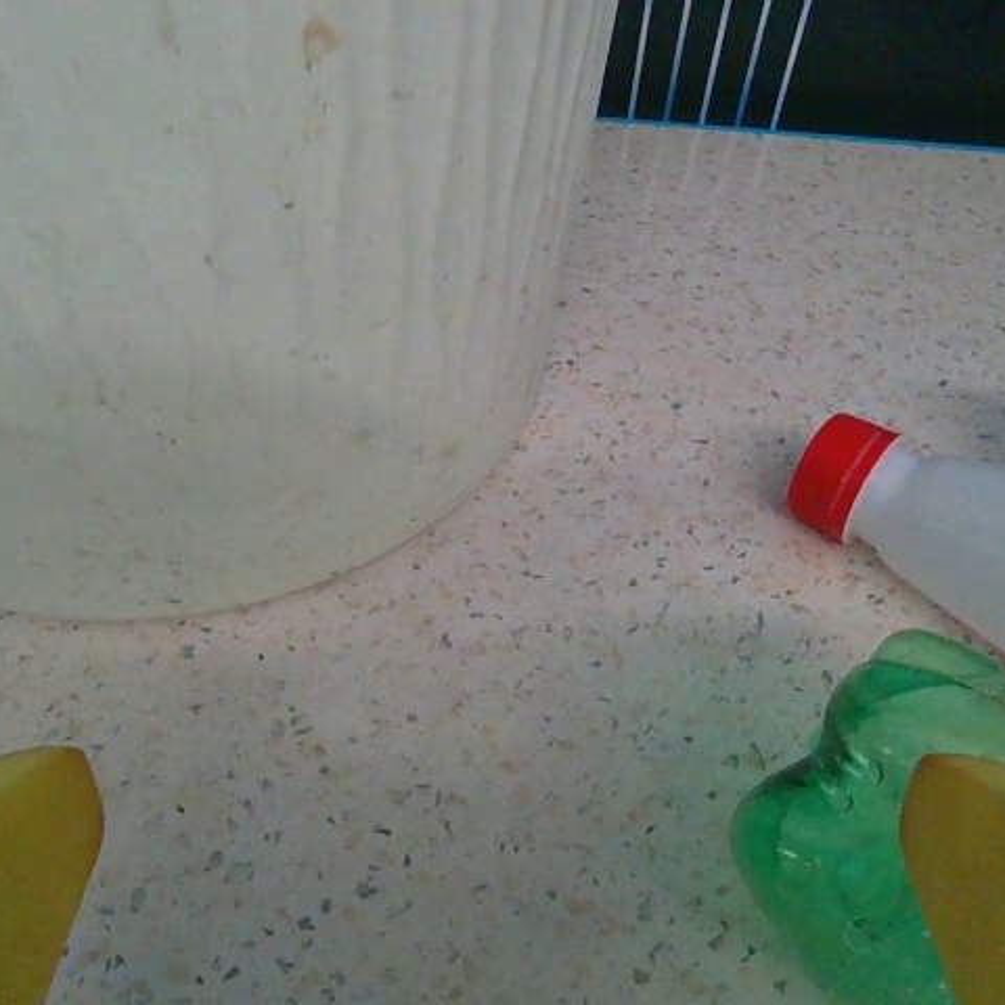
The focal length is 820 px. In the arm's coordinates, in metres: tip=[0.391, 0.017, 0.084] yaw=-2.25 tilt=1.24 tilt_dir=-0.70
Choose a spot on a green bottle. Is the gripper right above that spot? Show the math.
Green bottle: at (842, 838)
Spot straight below the gripper: (473, 973)
Error right in the picture ≈ 0.055 m
Error up in the picture ≈ 0.008 m
Picture right, in the arm's axes = (cos(yaw), sin(yaw)) = (cos(-2.25), sin(-2.25)) = (-0.628, -0.778)
Picture up, in the arm's axes = (-sin(yaw), cos(yaw)) = (0.778, -0.628)
Move = error right × picture right + error up × picture up = 0.055 × (-0.628, -0.778) + 0.008 × (0.778, -0.628) = (-0.028, -0.048) m
Goal = tip + move = (0.391, 0.017) + (-0.028, -0.048) = (0.363, -0.031) m
Length of the move = √((-0.028)² + (-0.048)²) = 0.056 m
Lined up (within 0.02 m)? 0.056 ≥ 0.02, so no
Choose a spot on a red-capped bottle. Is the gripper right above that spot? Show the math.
Red-capped bottle: at (989, 555)
Spot straight below the gripper: (473, 973)
Error right in the picture ≈ 0.112 m
Error up in the picture ≈ 0.076 m
Picture right, in the arm's axes = (cos(yaw), sin(yaw)) = (cos(-2.25), sin(-2.25)) = (-0.628, -0.778)
Picture up, in the arm's axes = (-sin(yaw), cos(yaw)) = (0.778, -0.628)
Move = error right × picture right + error up × picture up = 0.112 × (-0.628, -0.778) + 0.076 × (0.778, -0.628) = (-0.011, -0.135) m
Goal = tip + move = (0.391, 0.017) + (-0.011, -0.135) = (0.380, -0.118) m
Length of the move = √((-0.011)² + (-0.135)²) = 0.135 m
Lined up (within 0.02 m)? 0.135 ≥ 0.02, so no
